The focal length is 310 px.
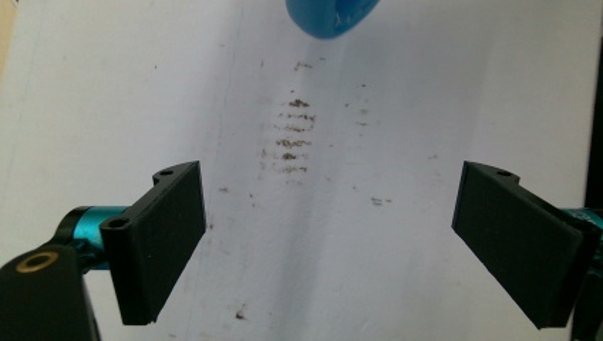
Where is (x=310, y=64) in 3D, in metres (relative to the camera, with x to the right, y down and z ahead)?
(0.008, -0.090, 0.262)

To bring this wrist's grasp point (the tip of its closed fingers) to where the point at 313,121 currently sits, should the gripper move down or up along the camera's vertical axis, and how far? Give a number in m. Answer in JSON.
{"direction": "up", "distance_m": 0.049}

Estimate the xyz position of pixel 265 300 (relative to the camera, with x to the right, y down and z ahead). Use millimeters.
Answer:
(-30, 105, 249)

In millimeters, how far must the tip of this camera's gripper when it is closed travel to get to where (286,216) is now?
145

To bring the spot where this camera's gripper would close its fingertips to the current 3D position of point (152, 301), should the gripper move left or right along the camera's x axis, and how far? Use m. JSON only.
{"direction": "left", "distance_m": 0.045}

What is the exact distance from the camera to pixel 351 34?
0.861ft

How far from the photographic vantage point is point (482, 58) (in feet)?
0.842

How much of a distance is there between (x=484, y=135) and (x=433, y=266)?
11.5 centimetres

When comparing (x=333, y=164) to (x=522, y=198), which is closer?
(x=522, y=198)

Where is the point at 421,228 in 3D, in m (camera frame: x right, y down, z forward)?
(0.097, 0.046, 0.249)

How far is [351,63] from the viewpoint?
10.26 inches

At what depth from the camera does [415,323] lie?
243 mm

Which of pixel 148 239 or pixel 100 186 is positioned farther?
pixel 100 186

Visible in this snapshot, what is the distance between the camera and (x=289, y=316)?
24.8 cm

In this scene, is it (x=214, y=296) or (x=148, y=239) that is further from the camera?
(x=214, y=296)

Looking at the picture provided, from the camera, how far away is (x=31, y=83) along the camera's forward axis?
27.0 centimetres

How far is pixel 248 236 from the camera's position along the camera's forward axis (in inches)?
9.99

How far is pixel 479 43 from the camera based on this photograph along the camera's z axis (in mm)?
258

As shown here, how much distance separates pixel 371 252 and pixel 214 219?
132 millimetres

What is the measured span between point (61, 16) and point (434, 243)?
377mm

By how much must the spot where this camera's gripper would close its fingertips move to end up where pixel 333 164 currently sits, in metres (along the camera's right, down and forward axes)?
(0.017, -0.013, 0.142)

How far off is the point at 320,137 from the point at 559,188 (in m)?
0.197

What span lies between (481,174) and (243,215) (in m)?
0.195

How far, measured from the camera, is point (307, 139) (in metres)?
0.258

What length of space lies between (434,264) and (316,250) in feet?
0.311
